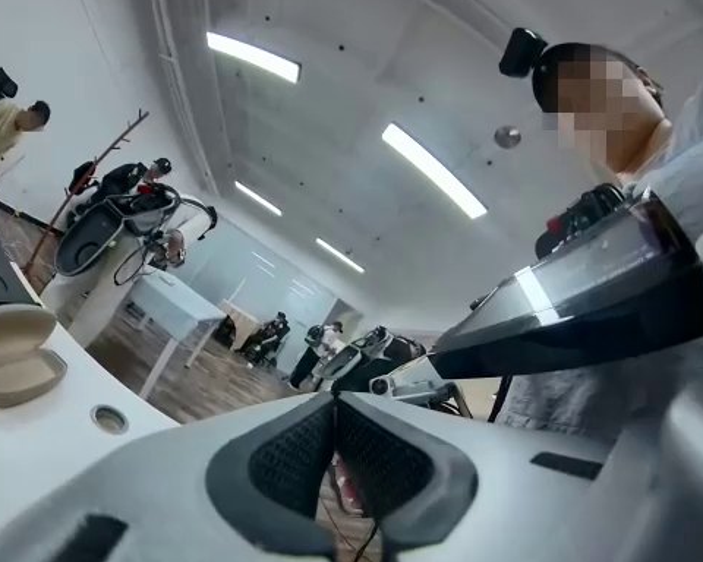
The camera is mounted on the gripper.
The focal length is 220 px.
Q1. Is the point at x=286, y=107 or the point at x=188, y=359 the nearer one? Reply in plain English.
A1. Pretty sure it's the point at x=188, y=359.

Q2. Is the point at x=403, y=245 or the point at x=361, y=308 the nearer one? Reply in plain English.
A2. Pretty sure it's the point at x=403, y=245.

Q3. Is the point at x=486, y=163 or the point at x=182, y=382 the nearer one? Reply in plain English.
A3. Pretty sure it's the point at x=182, y=382.

Q4. Find the distance between the point at x=268, y=141 and the camera. Report lengths in m. Reply in plain English.
A4. Depth: 3.39 m.

